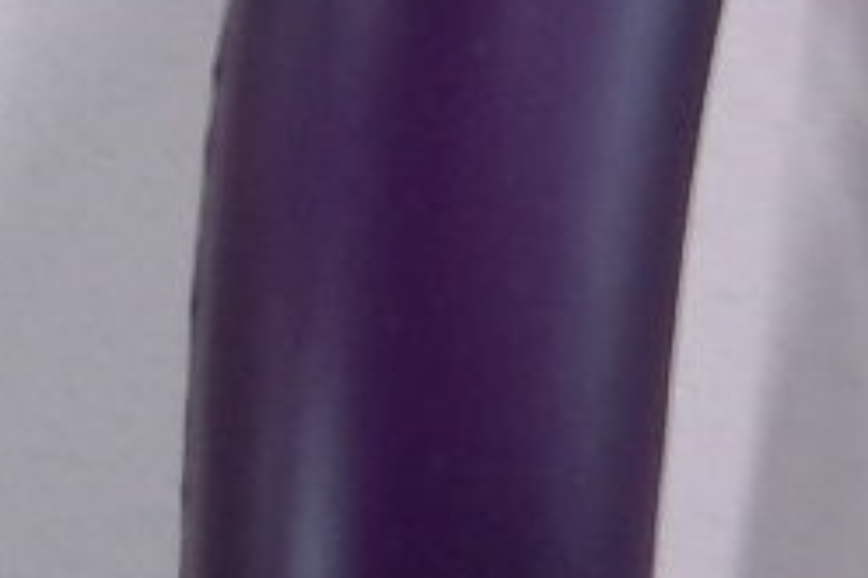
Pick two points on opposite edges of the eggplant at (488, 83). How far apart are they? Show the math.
True span ~ 3.6 cm
Endpoints: (221, 39), (697, 118)
Apparent span = sqrt((697 - 221)**2 + (118 - 39)**2) = 483 px
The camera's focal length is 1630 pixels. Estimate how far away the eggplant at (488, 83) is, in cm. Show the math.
Depth = focal length * true span / apparent span = 1630 * 3.6 / 483 = 12.1 cm
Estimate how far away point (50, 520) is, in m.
0.237
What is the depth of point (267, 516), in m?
0.111
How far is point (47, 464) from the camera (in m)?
0.238
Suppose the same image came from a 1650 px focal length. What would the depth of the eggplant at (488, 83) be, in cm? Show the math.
Depth = focal length * true span / apparent span = 1650 * 3.6 / 483 = 12.3 cm
